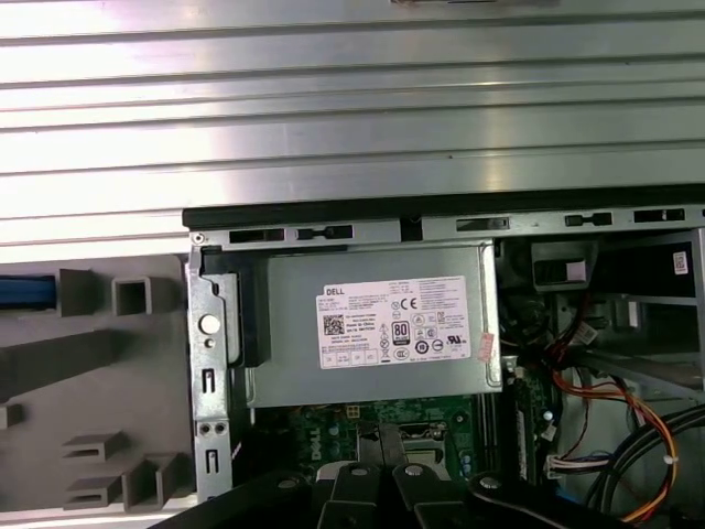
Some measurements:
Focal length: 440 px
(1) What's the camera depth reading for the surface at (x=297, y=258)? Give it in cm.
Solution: In camera coordinates, the surface at (x=297, y=258) has a depth of 22.2cm.
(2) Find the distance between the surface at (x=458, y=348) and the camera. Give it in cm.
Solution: From where the picture was taken, the surface at (x=458, y=348) is about 22.3cm away.
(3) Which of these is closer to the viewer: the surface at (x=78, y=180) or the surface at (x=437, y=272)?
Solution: For the surface at (x=78, y=180) versus the surface at (x=437, y=272), closer to the camera is the surface at (x=437, y=272).
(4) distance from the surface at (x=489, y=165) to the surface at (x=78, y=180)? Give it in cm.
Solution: The vector from the surface at (x=489, y=165) to the surface at (x=78, y=180) has a length of 36.4cm.
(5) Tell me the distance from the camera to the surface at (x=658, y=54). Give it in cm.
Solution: From where the picture was taken, the surface at (x=658, y=54) is about 39.5cm away.
